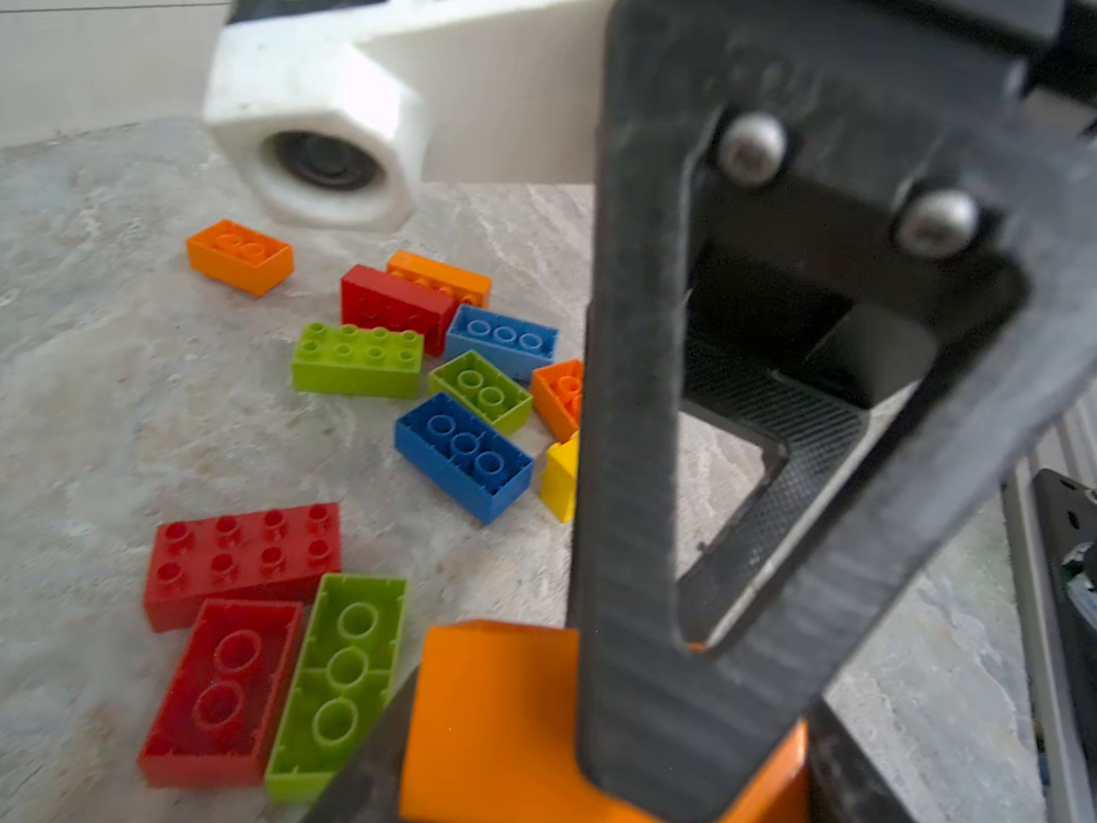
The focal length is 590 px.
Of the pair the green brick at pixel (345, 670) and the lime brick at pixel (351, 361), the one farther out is the lime brick.
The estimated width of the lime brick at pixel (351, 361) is 35 mm.
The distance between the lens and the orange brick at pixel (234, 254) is 349 mm.
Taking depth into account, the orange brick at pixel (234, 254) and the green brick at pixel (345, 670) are 245 mm apart.
